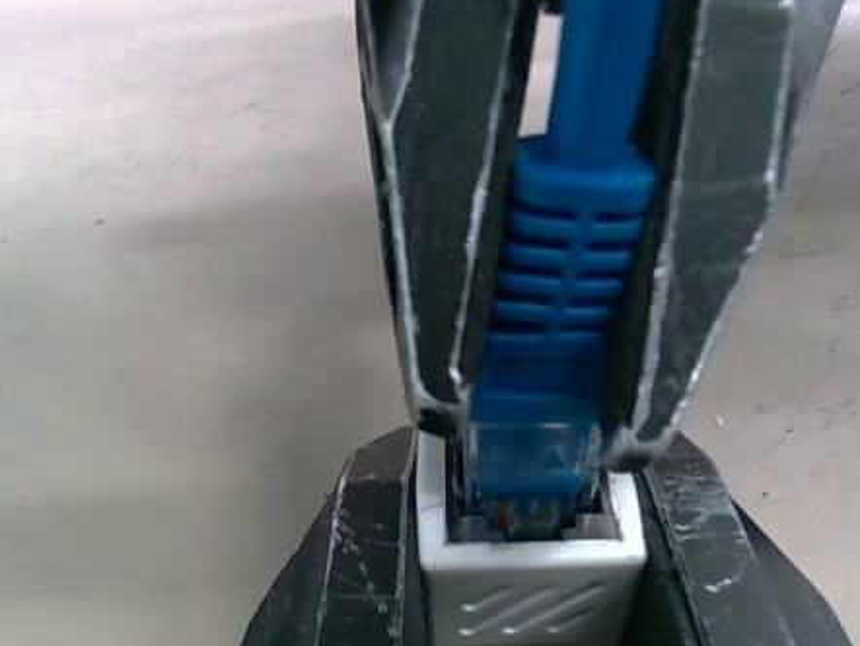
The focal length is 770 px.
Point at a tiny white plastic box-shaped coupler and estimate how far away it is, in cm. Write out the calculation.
Location: (526, 602)
Edges: (427, 582), (633, 582)
Apparent size = 633 - 427 = 206 px
True size: about 1.9 cm
Distance = focal length * true size / apparent size = 770 * 1.9 / 206 = 7.1 cm
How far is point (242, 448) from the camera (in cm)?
11.0
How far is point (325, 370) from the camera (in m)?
0.121
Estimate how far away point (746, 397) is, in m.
0.115
